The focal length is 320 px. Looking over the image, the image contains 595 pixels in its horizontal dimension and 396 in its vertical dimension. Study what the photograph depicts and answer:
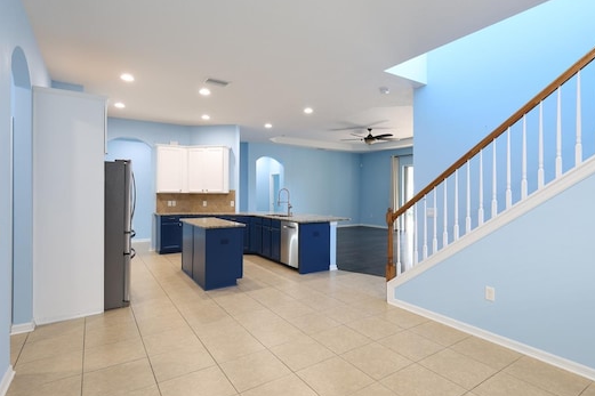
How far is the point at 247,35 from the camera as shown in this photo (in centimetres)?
325

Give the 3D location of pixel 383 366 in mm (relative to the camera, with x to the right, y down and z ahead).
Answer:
(667, 1310, 2459)

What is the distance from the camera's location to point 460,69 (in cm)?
410

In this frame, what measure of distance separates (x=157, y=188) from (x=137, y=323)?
4.34 m

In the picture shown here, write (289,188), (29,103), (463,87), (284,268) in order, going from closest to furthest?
(29,103), (463,87), (284,268), (289,188)

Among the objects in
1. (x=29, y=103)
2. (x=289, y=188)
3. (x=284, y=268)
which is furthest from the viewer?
(x=289, y=188)

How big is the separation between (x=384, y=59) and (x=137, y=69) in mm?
3120

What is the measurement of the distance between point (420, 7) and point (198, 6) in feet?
6.27

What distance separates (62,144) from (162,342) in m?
2.25

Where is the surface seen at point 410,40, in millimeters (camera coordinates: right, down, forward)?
(1170, -1627, 3233)

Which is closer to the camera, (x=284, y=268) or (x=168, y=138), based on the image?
(x=284, y=268)

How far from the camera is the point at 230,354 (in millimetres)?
2686

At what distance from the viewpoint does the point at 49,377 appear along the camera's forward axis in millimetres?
2396

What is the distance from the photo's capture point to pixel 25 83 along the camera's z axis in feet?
10.2

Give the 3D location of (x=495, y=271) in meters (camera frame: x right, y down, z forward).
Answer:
(1.79, 0.66, 2.83)

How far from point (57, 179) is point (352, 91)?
396 centimetres

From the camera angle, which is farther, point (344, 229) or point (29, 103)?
point (344, 229)

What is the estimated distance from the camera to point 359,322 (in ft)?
10.9

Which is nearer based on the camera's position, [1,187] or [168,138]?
[1,187]

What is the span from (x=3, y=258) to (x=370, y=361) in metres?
2.77

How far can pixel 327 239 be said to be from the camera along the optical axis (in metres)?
5.58

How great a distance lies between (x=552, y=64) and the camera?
340 centimetres

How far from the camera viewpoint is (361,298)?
4.08m
